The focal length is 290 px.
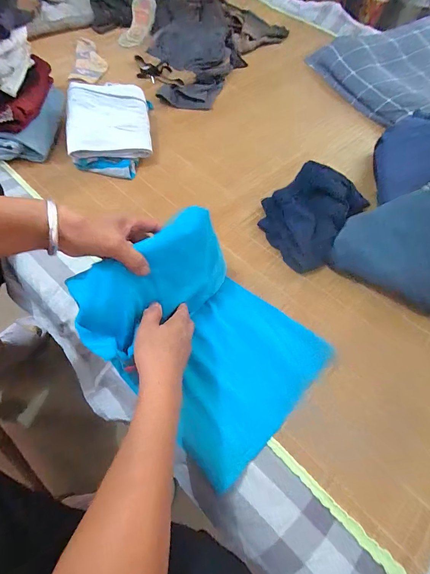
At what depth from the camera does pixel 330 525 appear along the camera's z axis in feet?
1.15

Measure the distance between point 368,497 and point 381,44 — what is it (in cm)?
119.4

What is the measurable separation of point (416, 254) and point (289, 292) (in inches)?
8.61

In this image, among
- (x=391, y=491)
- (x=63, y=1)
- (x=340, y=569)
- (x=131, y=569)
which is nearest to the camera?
(x=131, y=569)

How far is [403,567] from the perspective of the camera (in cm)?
32.4

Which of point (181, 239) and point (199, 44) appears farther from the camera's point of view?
point (199, 44)

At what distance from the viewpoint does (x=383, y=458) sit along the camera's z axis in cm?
38.8

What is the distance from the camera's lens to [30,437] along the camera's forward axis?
65.8 centimetres

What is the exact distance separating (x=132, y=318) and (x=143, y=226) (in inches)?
4.73

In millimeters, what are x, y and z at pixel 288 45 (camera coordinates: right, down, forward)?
(269, -879, 1067)

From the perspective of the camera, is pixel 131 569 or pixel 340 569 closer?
pixel 131 569

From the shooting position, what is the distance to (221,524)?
1.173 feet

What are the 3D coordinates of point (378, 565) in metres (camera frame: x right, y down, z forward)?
(0.184, 0.313, 0.329)

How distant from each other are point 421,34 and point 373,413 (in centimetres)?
113.9

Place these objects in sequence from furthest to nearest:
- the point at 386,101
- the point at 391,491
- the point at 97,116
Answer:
the point at 386,101, the point at 97,116, the point at 391,491

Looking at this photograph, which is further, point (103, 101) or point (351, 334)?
point (103, 101)

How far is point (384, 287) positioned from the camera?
1.698 ft

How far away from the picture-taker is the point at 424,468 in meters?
0.38

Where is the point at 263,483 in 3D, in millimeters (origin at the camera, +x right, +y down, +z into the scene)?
(61, 247, 368)

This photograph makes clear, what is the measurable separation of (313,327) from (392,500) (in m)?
0.24

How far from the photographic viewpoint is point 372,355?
47.2 cm

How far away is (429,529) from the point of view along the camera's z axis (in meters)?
0.34

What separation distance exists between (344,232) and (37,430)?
0.78 metres
